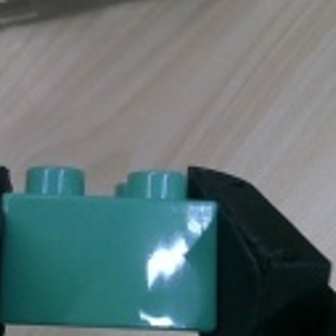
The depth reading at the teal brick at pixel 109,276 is 3.5 inches.
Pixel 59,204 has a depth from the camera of 3.5 inches.
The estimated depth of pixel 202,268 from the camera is 3.6 inches.
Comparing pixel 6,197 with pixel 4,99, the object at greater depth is pixel 4,99.
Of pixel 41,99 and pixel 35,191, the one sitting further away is pixel 41,99.
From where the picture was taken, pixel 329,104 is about 9.9 inches away.
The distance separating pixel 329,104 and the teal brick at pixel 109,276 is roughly 7.2 inches.
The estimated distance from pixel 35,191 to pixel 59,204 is 0.2 inches.
